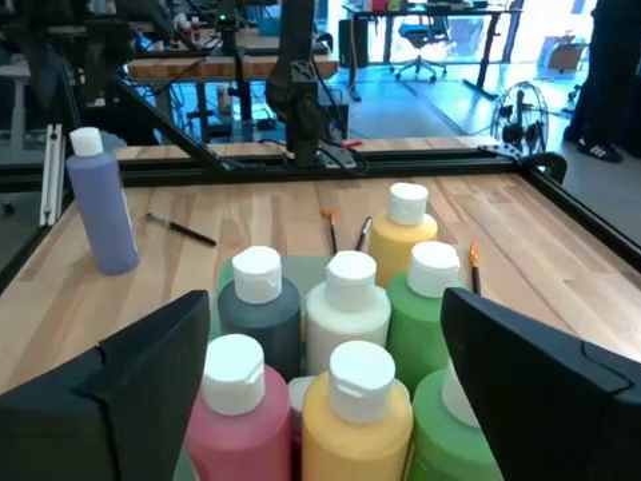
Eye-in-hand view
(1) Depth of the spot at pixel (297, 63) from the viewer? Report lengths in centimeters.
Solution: 62.9
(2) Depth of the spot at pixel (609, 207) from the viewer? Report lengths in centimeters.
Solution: 246.7
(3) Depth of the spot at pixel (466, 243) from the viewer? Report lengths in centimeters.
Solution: 56.5
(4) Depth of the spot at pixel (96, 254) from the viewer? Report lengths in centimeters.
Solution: 47.7
